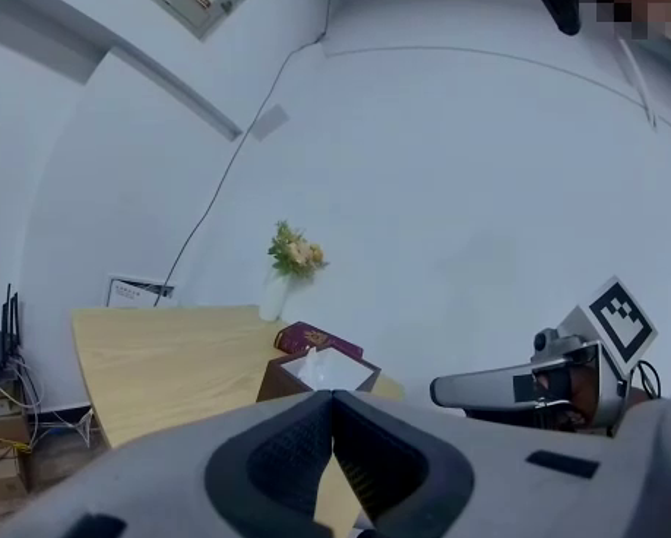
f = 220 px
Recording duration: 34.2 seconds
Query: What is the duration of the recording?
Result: The recording lasts 34.2 seconds.
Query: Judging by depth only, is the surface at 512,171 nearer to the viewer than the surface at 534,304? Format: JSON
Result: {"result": false}
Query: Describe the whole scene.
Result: A gripper points towards a light wooden table against a pale wall, with a few objects gathered at one side of the tabletop. Another gripper-like device with a black-and-white square marker is on the right, and cables and some equipment are at the far left.
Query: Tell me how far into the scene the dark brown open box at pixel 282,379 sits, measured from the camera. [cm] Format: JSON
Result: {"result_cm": 28.4}
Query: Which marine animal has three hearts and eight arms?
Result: An octopus.
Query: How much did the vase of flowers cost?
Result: The photo can't tell.
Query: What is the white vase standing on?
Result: The white vase is standing on the light wooden table.
